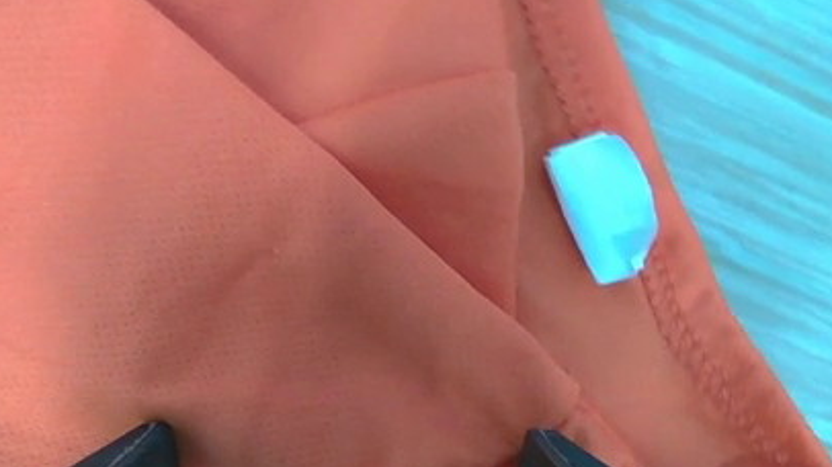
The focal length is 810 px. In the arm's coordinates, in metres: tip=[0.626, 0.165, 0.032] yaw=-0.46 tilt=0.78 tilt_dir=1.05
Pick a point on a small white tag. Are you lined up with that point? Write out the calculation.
Small white tag: pixel (597, 175)
Where the gripper would land if lowered vertically: (342, 444)
Error right in the picture ≈ 0.044 m
Error up in the picture ≈ 0.049 m
Picture right, in the arm's axes = (cos(yaw), sin(yaw)) = (cos(-0.46), sin(-0.46)) = (0.896, -0.444)
Picture up, in the arm's axes = (-sin(yaw), cos(yaw)) = (0.444, 0.896)
Move = error right * picture right + error up * picture up = 0.044 * (0.896, -0.444) + 0.049 * (0.444, 0.896) = (0.061, 0.024) m
Target = tip + move = (0.626, 0.165) + (0.061, 0.024) = (0.687, 0.189) m
Length of the move = sqrt(0.061^2 + 0.024^2) = 0.066 m
Lined up (within 0.02 m)? 0.066 >= 0.02, so no
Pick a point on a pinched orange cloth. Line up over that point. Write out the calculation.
Pinched orange cloth: pixel (89, 148)
Where the gripper would land if lowered vertically: (342, 444)
Error right in the picture ≈ -0.044 m
Error up in the picture ≈ 0.053 m
Picture right, in the arm's axes = (cos(yaw), sin(yaw)) = (cos(-0.46), sin(-0.46)) = (0.896, -0.444)
Picture up, in the arm's axes = (-sin(yaw), cos(yaw)) = (0.444, 0.896)
Move = error right * picture right + error up * picture up = -0.044 * (0.896, -0.444) + 0.053 * (0.444, 0.896) = (-0.016, 0.067) m
Target = tip + move = (0.626, 0.165) + (-0.016, 0.067) = (0.610, 0.232) m
Length of the move = sqrt((-0.016)^2 + 0.067^2) = 0.069 m
Already lined up (within 0.02 m)? 0.069 >= 0.02, so no
